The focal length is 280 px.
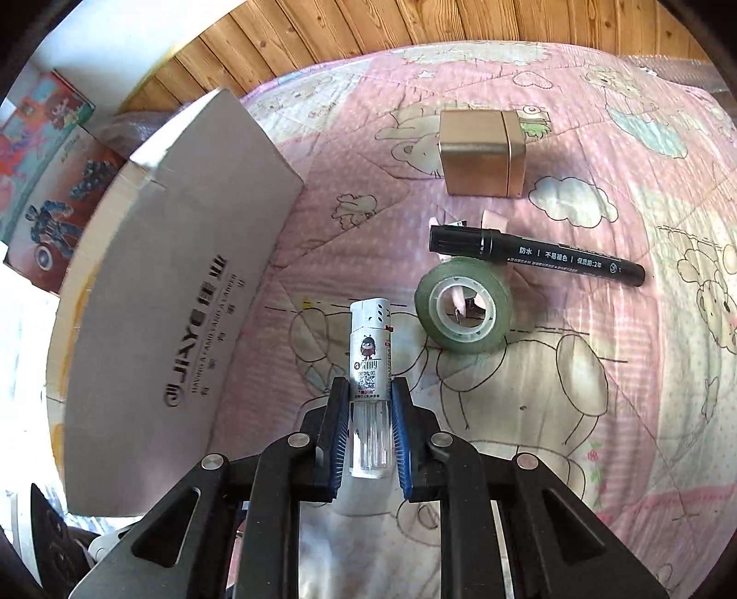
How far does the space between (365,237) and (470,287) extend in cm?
9.1

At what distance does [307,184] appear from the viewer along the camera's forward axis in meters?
0.234

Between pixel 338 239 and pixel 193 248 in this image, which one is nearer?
pixel 193 248

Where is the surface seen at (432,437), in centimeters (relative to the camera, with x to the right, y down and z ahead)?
(2.0, 3.8, 8.0)

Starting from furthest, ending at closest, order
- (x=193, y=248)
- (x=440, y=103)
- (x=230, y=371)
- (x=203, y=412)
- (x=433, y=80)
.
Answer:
(x=433, y=80)
(x=440, y=103)
(x=230, y=371)
(x=203, y=412)
(x=193, y=248)

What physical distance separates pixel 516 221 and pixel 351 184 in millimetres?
131

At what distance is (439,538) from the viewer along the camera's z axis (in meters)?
0.109

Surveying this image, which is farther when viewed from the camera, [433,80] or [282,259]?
[433,80]

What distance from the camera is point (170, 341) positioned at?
14.0 centimetres

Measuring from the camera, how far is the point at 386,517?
0.403 ft

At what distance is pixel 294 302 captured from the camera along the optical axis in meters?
0.192

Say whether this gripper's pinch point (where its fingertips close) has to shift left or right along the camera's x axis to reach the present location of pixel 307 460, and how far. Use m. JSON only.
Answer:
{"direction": "left", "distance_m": 0.019}

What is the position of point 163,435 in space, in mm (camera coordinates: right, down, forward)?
(-133, 80, 135)

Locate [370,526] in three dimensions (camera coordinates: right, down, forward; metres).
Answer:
(0.001, 0.117, 0.123)

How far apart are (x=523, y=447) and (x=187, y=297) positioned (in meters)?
0.205

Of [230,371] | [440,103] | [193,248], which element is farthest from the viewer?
[440,103]

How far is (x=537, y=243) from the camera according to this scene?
11.5 cm

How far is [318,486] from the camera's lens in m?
0.065

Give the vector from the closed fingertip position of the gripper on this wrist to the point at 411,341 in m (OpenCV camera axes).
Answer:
(0.022, -0.021, 0.024)

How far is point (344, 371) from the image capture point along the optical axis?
161mm

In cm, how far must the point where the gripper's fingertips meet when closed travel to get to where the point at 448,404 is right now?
4.1

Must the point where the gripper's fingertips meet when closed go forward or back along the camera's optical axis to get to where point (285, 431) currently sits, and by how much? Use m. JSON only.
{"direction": "forward", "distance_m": 0.032}

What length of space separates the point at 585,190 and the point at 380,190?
0.154 meters

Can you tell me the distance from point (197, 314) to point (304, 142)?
223mm

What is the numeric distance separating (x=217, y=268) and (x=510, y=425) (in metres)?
0.196

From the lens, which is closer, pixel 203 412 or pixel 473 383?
pixel 473 383

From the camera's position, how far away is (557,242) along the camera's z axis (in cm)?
14.0
